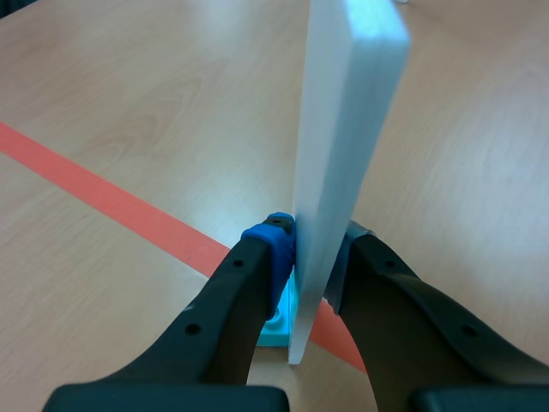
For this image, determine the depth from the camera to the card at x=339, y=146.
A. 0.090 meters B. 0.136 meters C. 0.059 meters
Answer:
C.
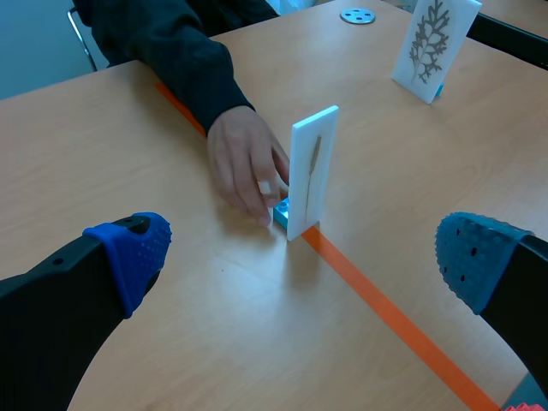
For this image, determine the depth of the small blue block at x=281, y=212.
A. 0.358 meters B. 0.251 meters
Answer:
A.
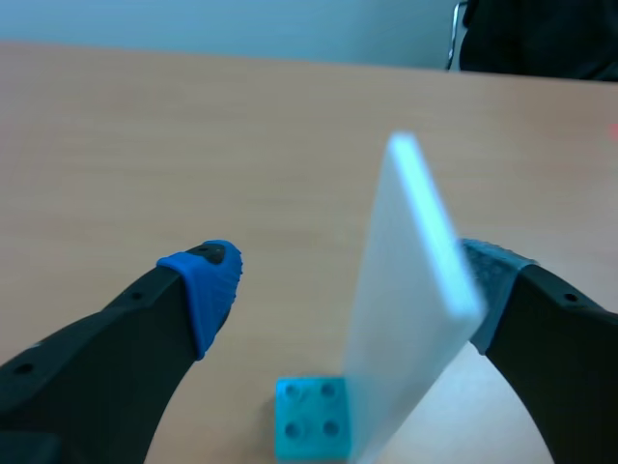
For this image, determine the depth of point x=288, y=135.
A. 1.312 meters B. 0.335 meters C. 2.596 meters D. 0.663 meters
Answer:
B.
